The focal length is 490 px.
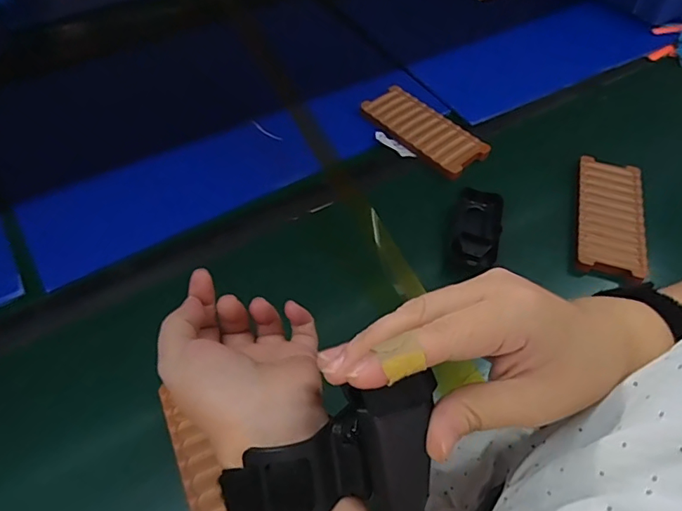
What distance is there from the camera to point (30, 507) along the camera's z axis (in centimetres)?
47.2

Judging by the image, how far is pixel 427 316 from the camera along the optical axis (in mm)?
215

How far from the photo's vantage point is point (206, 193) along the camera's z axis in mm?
666

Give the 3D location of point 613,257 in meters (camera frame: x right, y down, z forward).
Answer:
(0.303, 0.002, 0.549)

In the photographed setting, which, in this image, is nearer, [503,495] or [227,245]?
[503,495]

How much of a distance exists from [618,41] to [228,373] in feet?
3.049

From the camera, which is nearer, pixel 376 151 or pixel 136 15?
pixel 376 151

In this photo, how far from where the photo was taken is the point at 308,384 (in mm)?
244

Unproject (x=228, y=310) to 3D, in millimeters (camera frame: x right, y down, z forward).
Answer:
(-68, 33, 299)

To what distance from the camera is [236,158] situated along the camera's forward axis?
67.3 centimetres

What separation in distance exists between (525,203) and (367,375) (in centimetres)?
72.1

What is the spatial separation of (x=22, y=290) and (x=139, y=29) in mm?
574

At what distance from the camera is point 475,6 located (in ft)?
3.150

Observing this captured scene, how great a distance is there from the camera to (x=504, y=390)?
217 millimetres

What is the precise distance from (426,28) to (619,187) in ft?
2.016

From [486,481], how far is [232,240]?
0.357 m

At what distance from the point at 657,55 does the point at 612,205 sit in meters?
0.396

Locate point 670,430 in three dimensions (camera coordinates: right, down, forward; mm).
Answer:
(123, 65, 184)

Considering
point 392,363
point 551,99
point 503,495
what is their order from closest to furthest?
point 392,363 → point 503,495 → point 551,99

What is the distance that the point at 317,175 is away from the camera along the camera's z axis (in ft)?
1.986

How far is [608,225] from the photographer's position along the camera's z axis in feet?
1.894

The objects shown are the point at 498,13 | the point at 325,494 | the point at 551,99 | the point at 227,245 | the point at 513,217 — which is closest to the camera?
the point at 325,494

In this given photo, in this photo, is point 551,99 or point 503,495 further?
point 551,99
